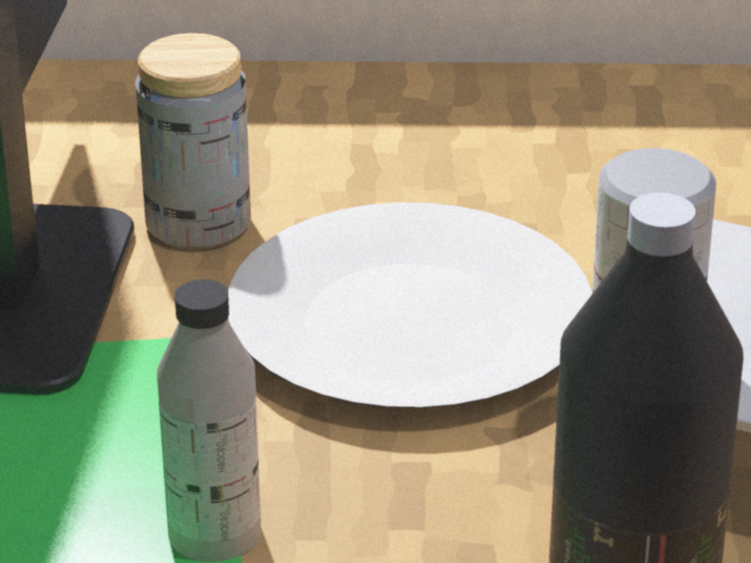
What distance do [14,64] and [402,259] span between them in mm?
304

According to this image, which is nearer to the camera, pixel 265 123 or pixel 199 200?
pixel 199 200

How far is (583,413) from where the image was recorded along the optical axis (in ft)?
3.479

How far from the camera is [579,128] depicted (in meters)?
1.727

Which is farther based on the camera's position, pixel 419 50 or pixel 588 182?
pixel 419 50

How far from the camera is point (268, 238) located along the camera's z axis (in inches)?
62.80

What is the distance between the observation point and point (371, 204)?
1.634 metres

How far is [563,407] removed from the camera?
107.7cm

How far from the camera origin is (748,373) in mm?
1309

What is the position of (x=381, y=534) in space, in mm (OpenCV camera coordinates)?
(3, 149, 1321)

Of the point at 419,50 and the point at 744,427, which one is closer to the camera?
the point at 744,427

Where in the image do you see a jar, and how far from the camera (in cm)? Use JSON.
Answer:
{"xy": [193, 141], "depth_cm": 152.8}

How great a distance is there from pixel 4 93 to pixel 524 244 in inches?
14.76

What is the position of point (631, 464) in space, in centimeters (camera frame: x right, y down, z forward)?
(12.1, 8.7, 105.9)

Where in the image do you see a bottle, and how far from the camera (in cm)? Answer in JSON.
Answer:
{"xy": [208, 429], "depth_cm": 124.6}

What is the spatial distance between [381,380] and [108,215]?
0.274 metres

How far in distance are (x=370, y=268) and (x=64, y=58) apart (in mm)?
408

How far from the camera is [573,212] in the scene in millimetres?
1623

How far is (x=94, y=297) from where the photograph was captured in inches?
59.52
